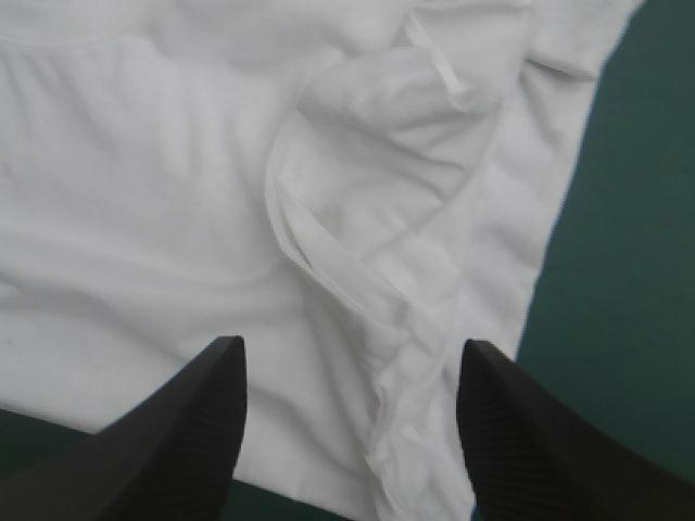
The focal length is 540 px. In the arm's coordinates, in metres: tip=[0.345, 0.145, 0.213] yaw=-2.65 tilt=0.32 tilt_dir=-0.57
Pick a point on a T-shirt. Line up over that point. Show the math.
T-shirt: pixel (327, 181)
Where the gripper would land: (385, 299)
Gap right in the image ≈ -0.030 m
Gap up in the image ≈ 0.046 m
Image right, in the arm's axes = (cos(yaw), sin(yaw)) = (cos(-2.65), sin(-2.65)) = (-0.882, -0.472)
Image up, in the arm's axes = (-sin(yaw), cos(yaw)) = (0.472, -0.882)
Move = gap right × image right + gap up × image up = -0.030 × (-0.882, -0.472) + 0.046 × (0.472, -0.882) = (0.048, -0.026) m
New position = tip + move = (0.345, 0.145) + (0.048, -0.026) = (0.393, 0.119) m
Distance to move = √(0.048² + (-0.026)²) = 0.055 m
Lined up to begin with (within 0.02 m)? 0.055 ≥ 0.02, so no
